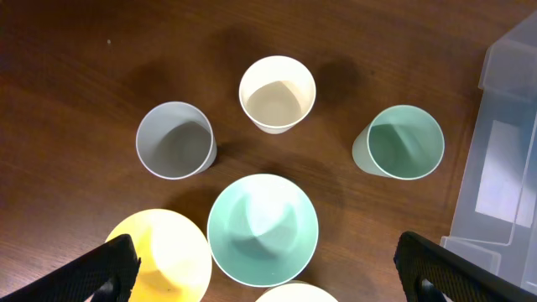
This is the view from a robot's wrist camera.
1. How far is it from the fingertips to the yellow bowl at <169, 238>?
279 mm
2. How far to go forward till I'm level with the teal bowl at <263, 225>?
193 mm
3. How far ahead, along the approach direction, is the green cup at <398, 147> from the gripper fingers?
241 mm
4. Where's the green cup at <398, 147> relative to the claw, left or right?
Right
